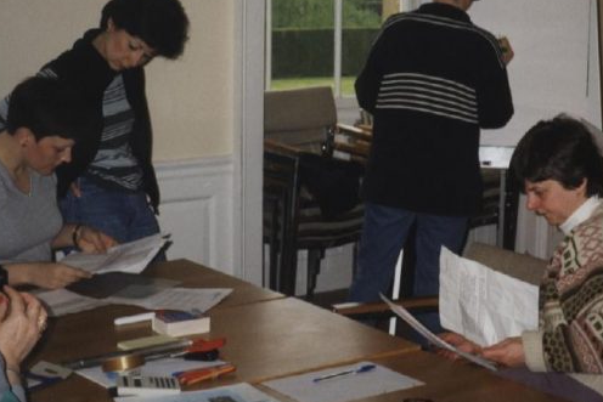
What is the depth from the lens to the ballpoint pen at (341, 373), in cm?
228.5
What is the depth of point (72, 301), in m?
2.70
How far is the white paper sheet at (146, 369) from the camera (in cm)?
228.9
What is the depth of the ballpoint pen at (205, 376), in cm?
224.6
